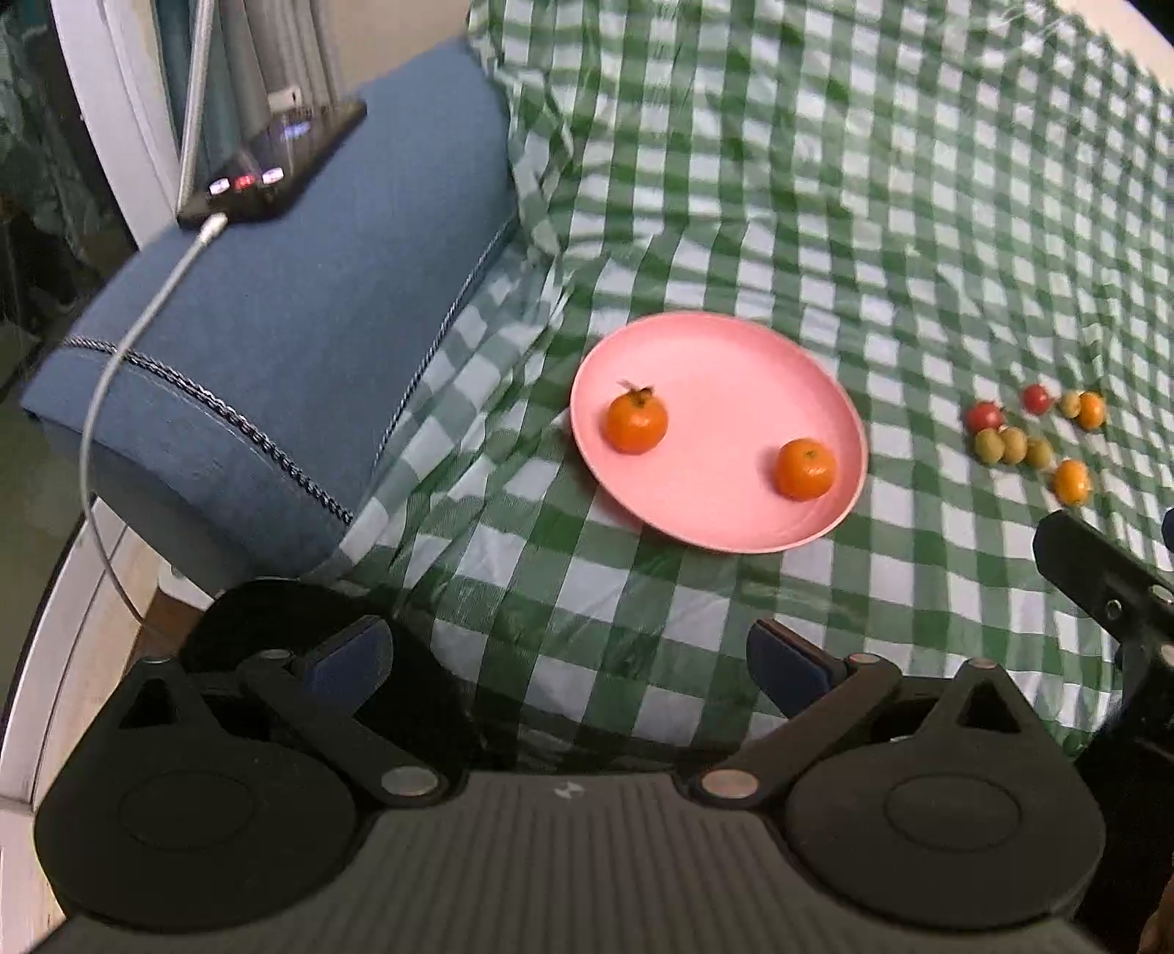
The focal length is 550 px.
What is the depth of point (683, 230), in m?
0.475
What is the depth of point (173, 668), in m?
0.076
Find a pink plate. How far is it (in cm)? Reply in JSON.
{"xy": [734, 352], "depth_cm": 38.6}
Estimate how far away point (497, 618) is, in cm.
28.1
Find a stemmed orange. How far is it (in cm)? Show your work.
Location: (636, 421)
Edge pixels: (618, 451), (653, 391)
Size in the image = √((653 - 618)² + (451 - 391)²) = 69 px
Physical size ≈ 4.3 cm
Distance = focal length × physical size / size in the image = 550 × 4.3 / 69 = 34.3 cm
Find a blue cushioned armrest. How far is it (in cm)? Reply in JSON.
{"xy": [293, 330], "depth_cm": 22.1}
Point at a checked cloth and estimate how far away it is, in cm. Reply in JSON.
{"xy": [844, 183], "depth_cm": 48.9}
